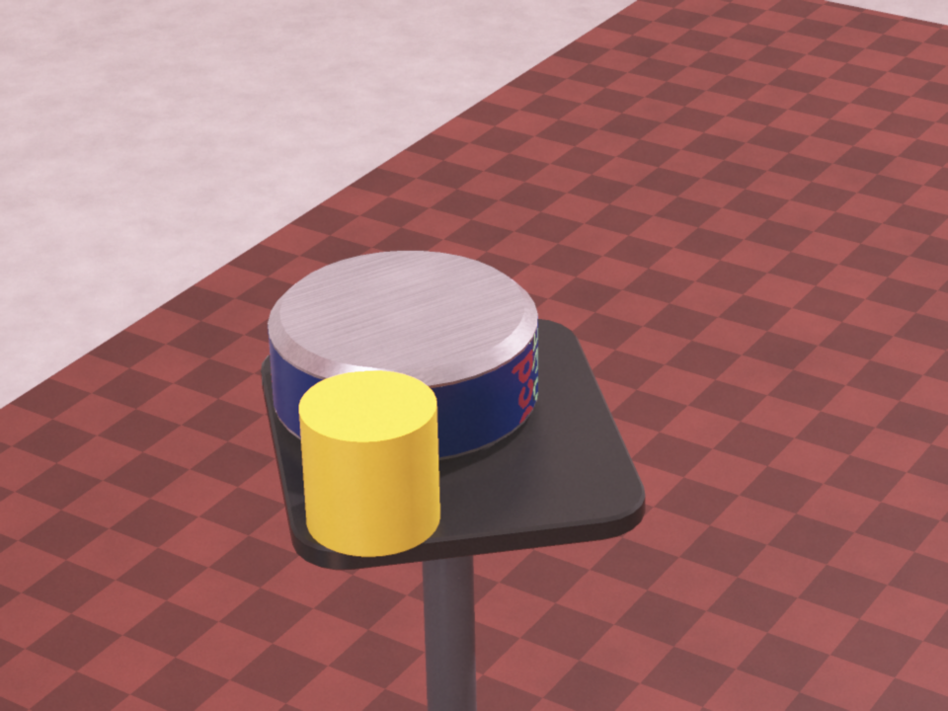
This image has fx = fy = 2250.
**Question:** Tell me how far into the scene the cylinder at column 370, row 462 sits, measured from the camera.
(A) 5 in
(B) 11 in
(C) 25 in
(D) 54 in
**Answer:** (C) 25 in

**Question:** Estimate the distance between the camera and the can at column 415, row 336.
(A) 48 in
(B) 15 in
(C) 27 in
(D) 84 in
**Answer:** (C) 27 in

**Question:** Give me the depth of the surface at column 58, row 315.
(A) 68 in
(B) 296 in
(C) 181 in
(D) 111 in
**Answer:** (D) 111 in

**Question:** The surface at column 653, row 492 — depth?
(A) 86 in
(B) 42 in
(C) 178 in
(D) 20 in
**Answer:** (B) 42 in

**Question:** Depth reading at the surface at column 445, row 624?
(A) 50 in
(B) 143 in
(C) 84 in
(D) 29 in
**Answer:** (D) 29 in

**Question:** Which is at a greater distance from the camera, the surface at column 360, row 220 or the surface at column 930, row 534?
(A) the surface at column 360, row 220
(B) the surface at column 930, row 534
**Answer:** (A) the surface at column 360, row 220

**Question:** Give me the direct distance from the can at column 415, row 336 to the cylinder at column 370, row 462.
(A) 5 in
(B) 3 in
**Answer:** (B) 3 in

